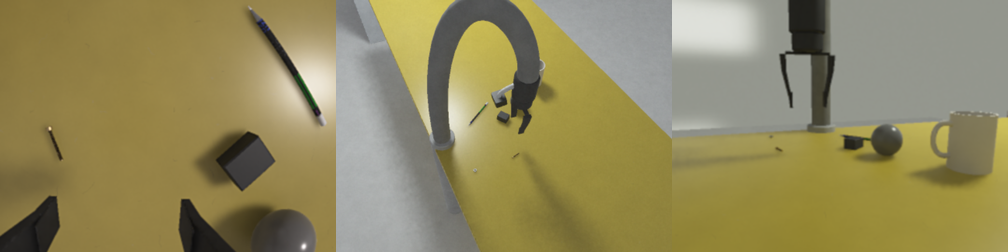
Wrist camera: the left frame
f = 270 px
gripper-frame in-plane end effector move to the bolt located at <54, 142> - Left 6cm; up 2cm.
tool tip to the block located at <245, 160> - 13cm.
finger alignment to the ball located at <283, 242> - Right 13cm; down 6cm.
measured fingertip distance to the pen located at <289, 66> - 20cm.
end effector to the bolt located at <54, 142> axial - 9cm.
